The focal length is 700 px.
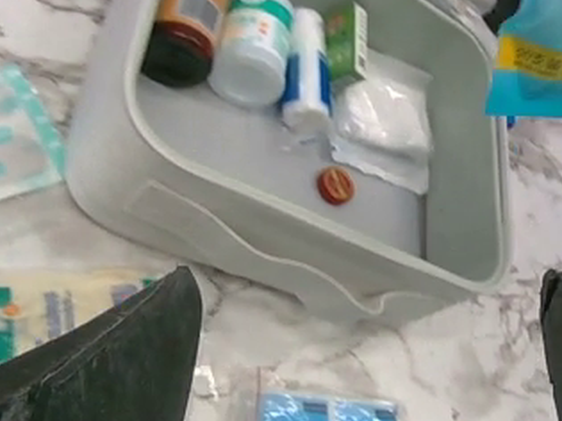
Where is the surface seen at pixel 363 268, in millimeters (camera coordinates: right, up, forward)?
(44, -31, 368)

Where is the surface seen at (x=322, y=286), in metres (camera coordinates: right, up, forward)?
(0.023, -0.040, 0.374)

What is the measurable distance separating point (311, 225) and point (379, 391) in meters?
0.15

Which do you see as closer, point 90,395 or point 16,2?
point 90,395

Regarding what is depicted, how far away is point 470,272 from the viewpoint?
0.43 meters

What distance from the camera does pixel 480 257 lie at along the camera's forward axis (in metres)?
0.43

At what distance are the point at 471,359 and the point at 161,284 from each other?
0.40m

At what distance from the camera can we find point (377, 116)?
0.49 m

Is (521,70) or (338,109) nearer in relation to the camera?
(521,70)

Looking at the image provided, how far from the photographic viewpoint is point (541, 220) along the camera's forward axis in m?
0.61

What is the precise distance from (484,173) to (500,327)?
13.0 cm

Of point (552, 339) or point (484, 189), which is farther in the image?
point (484, 189)

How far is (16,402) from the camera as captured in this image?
0.09 m

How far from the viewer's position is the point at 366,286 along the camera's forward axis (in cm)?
38.1

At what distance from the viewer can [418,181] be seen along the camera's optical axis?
19.78 inches

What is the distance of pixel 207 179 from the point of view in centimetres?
31.9

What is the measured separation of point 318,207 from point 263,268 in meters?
0.09

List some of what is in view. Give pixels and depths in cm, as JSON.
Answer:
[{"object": "small copper disc", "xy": [336, 184], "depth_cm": 45.6}, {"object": "kit", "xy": [179, 213], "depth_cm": 34.1}, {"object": "gauze pack", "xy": [384, 120], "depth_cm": 49.4}, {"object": "white bottle", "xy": [250, 34], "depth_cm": 42.3}, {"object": "brown bottle", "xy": [188, 8], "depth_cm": 40.1}]
